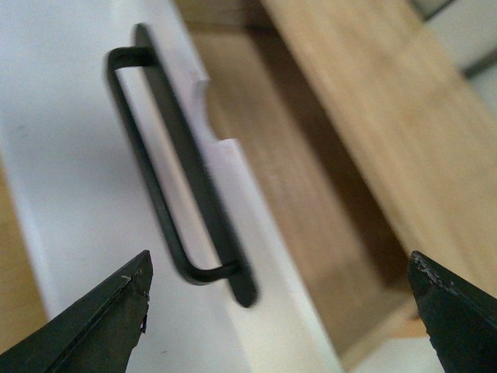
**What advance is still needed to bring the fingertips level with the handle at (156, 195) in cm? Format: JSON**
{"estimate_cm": 7.3}

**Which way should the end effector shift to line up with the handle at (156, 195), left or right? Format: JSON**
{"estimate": "left"}

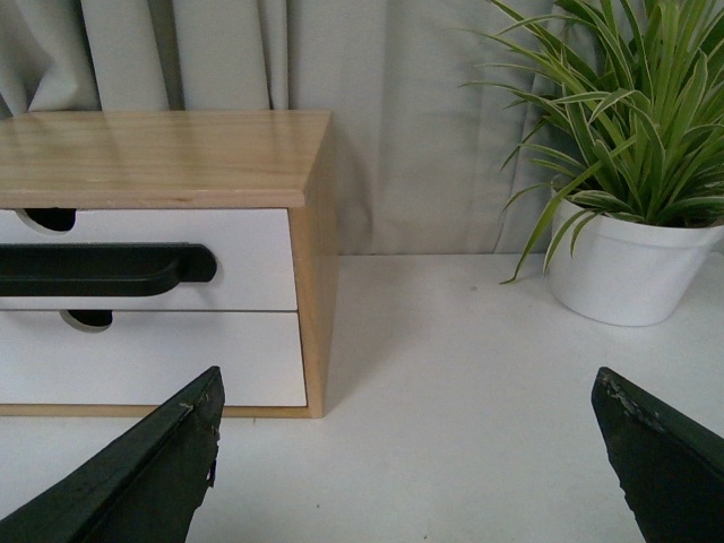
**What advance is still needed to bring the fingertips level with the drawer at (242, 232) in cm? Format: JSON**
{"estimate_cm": 19.8}

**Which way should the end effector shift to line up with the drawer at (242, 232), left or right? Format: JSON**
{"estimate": "left"}

